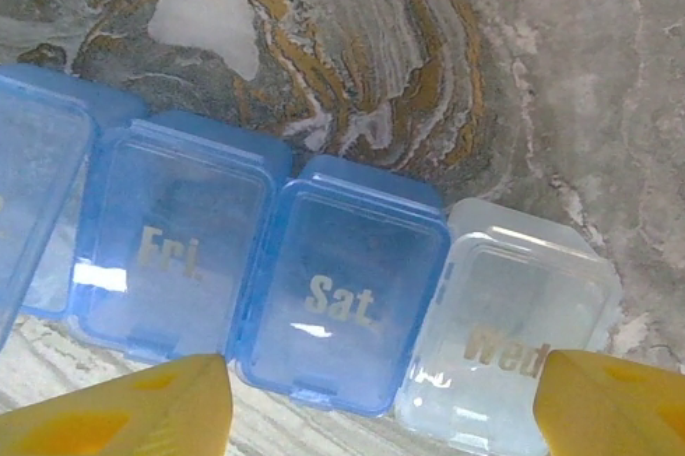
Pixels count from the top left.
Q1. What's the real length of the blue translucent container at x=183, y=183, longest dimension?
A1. I'd guess 42 mm.

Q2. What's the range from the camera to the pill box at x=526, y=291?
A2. 89 mm or so.

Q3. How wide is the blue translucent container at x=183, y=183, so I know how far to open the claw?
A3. Something like 28 mm.

